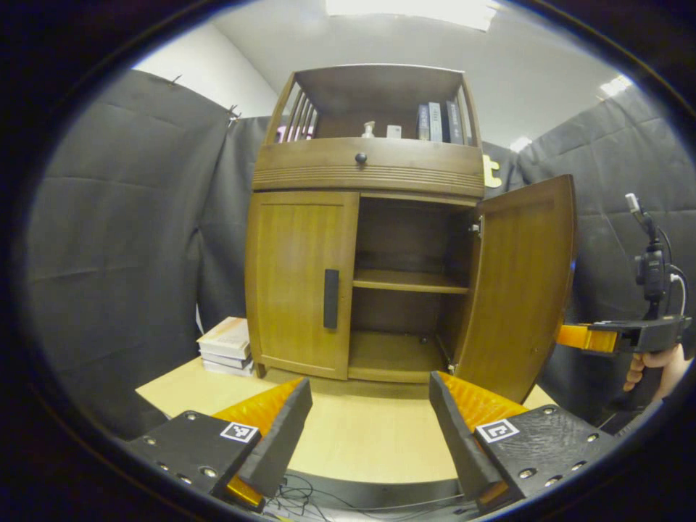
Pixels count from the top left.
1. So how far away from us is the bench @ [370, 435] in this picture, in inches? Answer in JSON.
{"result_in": 16.8}
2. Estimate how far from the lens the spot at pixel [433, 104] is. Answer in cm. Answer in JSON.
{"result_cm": 58.6}
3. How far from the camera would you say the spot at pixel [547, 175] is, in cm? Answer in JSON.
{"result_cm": 94.1}
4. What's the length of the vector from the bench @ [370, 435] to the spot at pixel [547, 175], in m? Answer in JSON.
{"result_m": 1.697}
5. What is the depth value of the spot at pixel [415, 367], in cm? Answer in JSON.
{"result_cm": 61.4}
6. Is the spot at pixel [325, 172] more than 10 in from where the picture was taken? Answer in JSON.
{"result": true}
